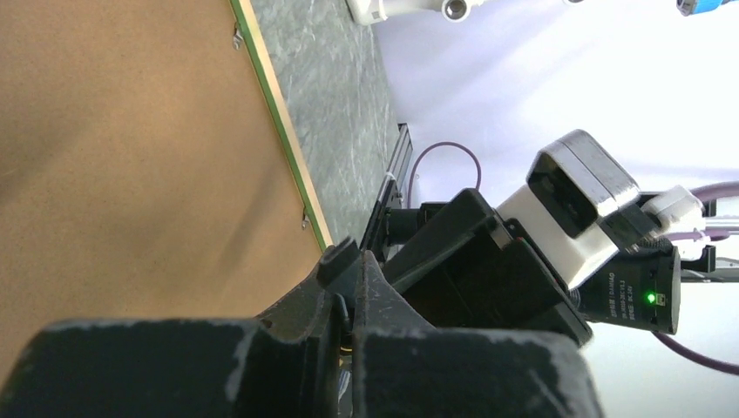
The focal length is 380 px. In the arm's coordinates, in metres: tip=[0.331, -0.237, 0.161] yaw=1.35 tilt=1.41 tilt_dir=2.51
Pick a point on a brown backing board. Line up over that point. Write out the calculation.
Brown backing board: at (152, 231)
Spot straight below the gripper: (116, 264)
Gap right in the image ≈ 0.019 m
Gap up in the image ≈ 0.022 m
Image right, in the arm's axes = (cos(yaw), sin(yaw)) = (cos(1.35), sin(1.35)) = (0.219, 0.976)
Image up, in the arm's axes = (-sin(yaw), cos(yaw)) = (-0.976, 0.219)
Move = gap right · image right + gap up · image up = 0.019 · (0.219, 0.976) + 0.022 · (-0.976, 0.219) = (-0.017, 0.023) m
New position = tip + move = (0.331, -0.237) + (-0.017, 0.023) = (0.314, -0.214) m
Length of the move = √((-0.017)² + 0.023²) = 0.029 m
Lined up before the move (within 0.02 m)? 0.029 ≥ 0.02, so no
